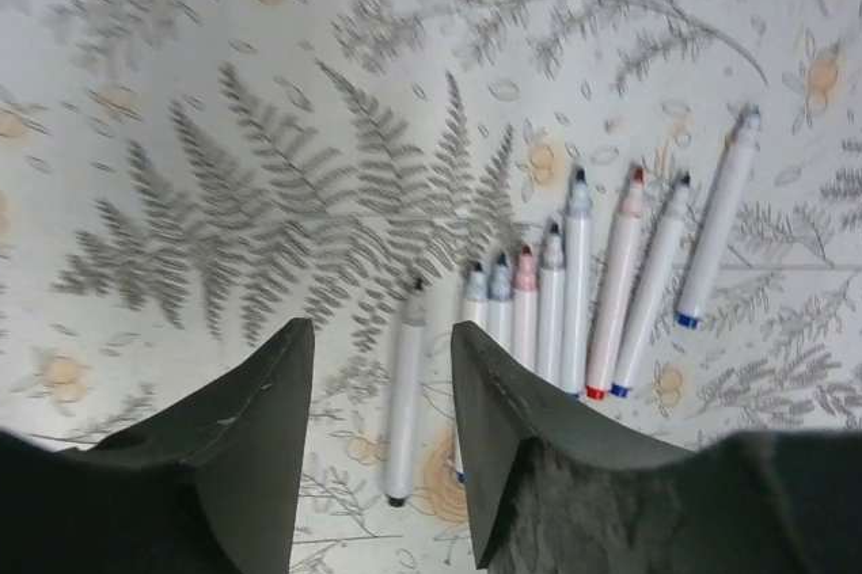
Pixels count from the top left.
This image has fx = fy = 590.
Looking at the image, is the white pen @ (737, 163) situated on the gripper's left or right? Right
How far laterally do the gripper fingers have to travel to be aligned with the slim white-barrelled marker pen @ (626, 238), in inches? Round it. 3in right
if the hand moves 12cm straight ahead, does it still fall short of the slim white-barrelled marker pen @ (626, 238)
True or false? False
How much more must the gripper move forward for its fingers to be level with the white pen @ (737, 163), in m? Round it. 0.09m
